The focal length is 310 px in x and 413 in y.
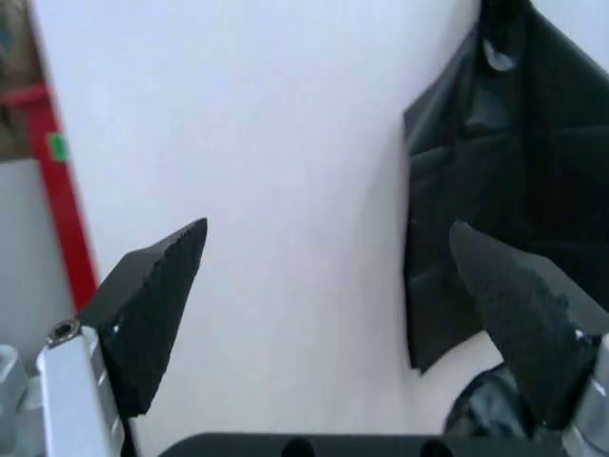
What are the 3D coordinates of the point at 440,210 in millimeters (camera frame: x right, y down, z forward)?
(181, -19, 404)

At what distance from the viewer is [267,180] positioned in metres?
0.449

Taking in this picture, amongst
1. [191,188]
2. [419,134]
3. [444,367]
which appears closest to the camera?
[419,134]

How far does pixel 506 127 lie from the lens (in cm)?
40.2

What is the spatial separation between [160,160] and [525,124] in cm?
50.0

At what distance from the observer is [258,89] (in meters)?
0.422

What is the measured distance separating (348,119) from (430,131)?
109 mm

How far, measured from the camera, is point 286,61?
1.363 feet

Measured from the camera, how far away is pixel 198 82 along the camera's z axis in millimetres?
419

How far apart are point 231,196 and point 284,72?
15.0cm

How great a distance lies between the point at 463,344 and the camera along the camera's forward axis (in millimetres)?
516

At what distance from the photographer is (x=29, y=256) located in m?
0.649

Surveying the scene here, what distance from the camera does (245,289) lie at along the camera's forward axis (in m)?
0.484

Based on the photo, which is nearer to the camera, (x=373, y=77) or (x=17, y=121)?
(x=373, y=77)

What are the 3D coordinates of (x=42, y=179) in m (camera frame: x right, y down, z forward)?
(-0.500, -0.073, 0.586)

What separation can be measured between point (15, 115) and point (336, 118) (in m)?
0.607

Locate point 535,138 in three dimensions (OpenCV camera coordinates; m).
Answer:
(0.307, -0.091, 0.404)

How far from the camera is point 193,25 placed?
404 millimetres

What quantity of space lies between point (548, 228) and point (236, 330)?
18.61 inches

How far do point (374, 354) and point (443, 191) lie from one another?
23.4 centimetres

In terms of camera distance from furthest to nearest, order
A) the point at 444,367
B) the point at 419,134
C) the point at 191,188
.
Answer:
the point at 444,367, the point at 191,188, the point at 419,134

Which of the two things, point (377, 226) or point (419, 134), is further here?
point (377, 226)

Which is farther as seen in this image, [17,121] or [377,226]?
[17,121]
